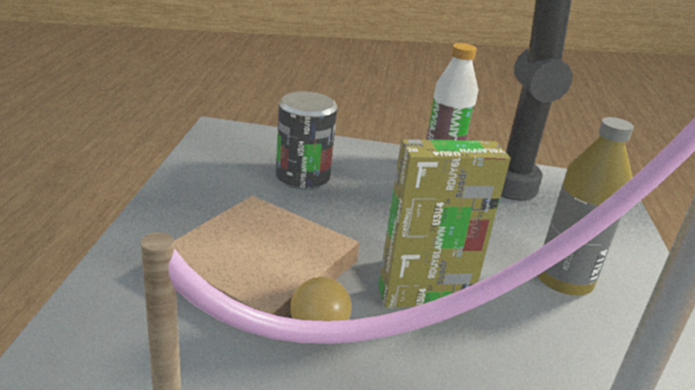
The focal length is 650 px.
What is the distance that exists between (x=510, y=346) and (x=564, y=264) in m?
0.124

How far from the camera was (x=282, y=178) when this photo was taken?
0.846m

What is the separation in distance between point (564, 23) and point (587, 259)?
288 millimetres

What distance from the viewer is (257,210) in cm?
74.0

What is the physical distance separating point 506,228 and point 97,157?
1.956 meters

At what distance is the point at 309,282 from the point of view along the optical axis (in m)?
0.590

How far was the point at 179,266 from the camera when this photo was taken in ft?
0.933

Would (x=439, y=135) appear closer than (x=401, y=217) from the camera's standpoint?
No

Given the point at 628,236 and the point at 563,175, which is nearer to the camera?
the point at 628,236

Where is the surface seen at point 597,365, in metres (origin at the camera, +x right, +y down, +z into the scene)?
(0.238, 0.162, 0.611)

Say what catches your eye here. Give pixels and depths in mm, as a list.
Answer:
- can [305,140]: 807 mm
- bottle [454,98]: 853 mm
- box [440,218]: 608 mm

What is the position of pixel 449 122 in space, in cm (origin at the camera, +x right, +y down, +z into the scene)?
(13.7, -9.7, 87.0)

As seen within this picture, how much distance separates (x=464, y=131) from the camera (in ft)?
2.894

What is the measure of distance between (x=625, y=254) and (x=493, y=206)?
0.274 metres

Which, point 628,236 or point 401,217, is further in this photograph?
point 628,236

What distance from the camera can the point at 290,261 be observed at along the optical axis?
66.1cm

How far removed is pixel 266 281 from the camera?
0.629 m

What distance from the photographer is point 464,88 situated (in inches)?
33.45
